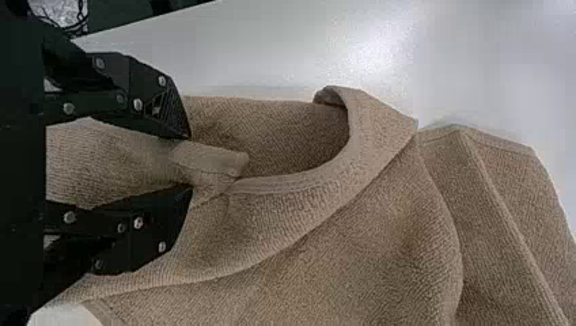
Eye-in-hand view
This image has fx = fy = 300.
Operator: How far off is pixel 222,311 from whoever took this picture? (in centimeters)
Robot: Approx. 19.6 cm.
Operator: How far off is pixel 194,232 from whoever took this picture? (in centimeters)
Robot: Approx. 19.7 cm.
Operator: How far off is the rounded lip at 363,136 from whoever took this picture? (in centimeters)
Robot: Approx. 18.4 cm.
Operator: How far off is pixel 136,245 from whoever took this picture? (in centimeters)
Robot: Approx. 14.0 cm.
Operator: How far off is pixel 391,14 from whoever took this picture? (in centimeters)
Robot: Approx. 25.7 cm.
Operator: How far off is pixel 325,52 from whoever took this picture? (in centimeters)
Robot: Approx. 24.3 cm.
